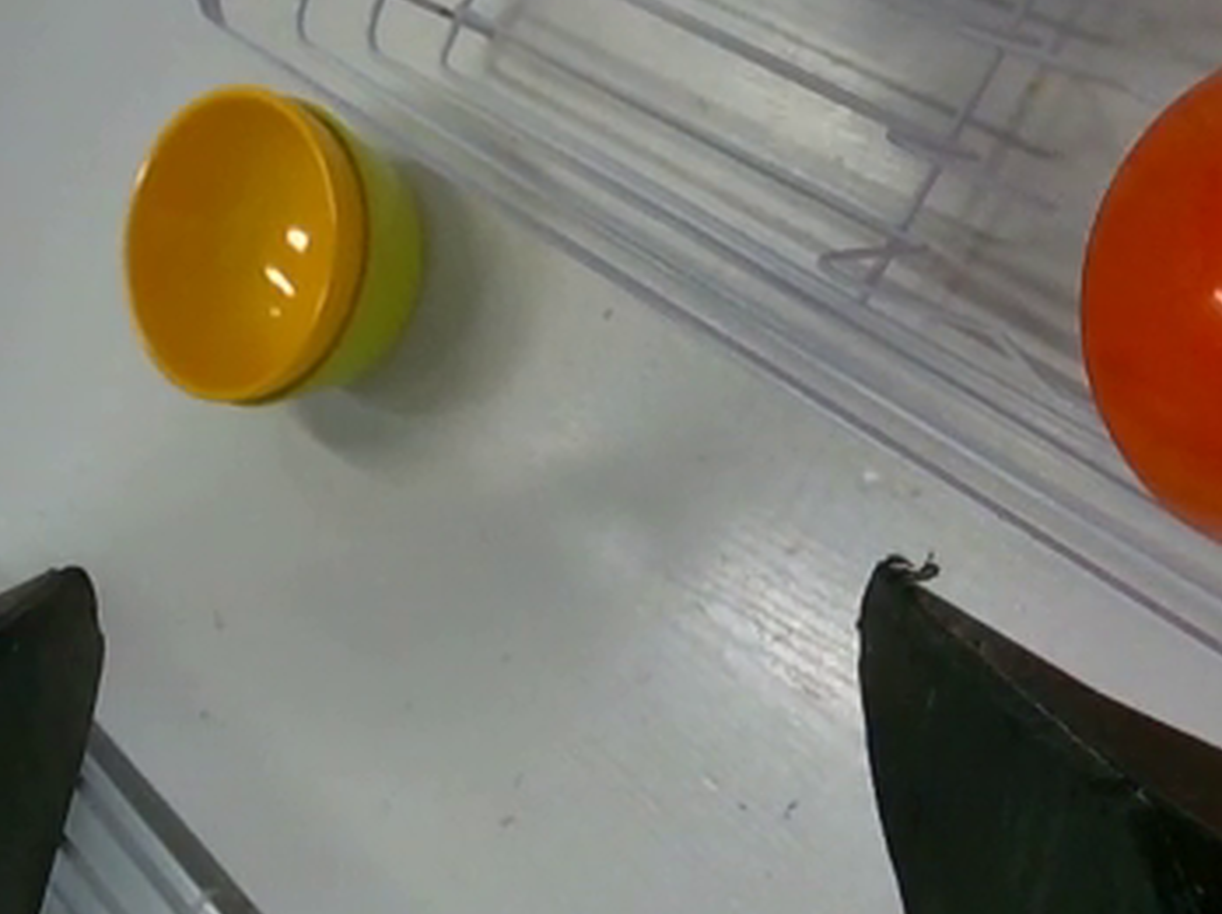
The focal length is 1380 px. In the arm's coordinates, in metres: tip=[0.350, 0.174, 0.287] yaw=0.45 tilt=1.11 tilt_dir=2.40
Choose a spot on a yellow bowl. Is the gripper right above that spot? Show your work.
Yellow bowl: at (271, 243)
Where the gripper would land: (1124, 592)
Offset right in the image ~ -0.289 m
Offset up in the image ~ 0.131 m
Image right, in the arm's axes = (cos(yaw), sin(yaw)) = (cos(0.45), sin(0.45)) = (0.900, 0.435)
Image up, in the arm's axes = (-sin(yaw), cos(yaw)) = (-0.435, 0.900)
Move = offset right * image right + offset up * image up = -0.289 * (0.900, 0.435) + 0.131 * (-0.435, 0.900) = (-0.317, -0.008) m
Goal = tip + move = (0.350, 0.174) + (-0.317, -0.008) = (0.033, 0.166) m
Distance to move = sqrt((-0.317)**2 + (-0.008)**2) = 0.317 m
Lined up (within 0.02 m)? 0.317 >= 0.02, so no
